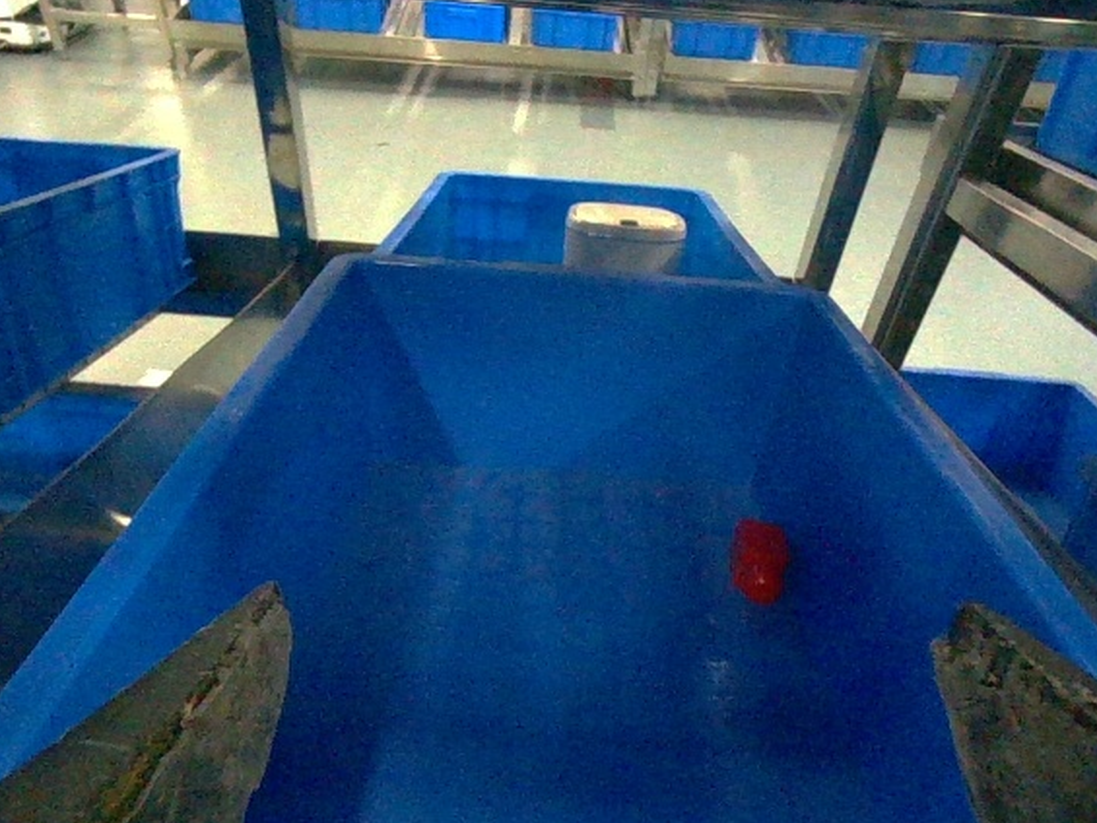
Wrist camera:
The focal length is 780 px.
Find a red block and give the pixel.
(762, 558)
